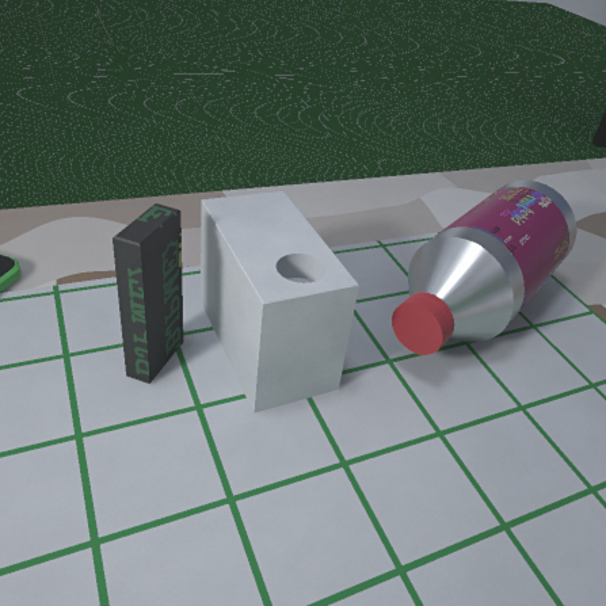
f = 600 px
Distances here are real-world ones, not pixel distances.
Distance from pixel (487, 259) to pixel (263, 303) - 5.1 inches
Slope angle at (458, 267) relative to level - 33 deg
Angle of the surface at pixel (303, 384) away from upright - 0 deg
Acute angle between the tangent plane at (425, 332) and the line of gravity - 0 deg
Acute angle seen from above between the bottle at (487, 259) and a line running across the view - 50 deg
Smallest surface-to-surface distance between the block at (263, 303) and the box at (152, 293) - 0.7 inches
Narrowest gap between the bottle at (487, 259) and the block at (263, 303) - 1.3 inches
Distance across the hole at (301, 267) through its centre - 0.9 inches
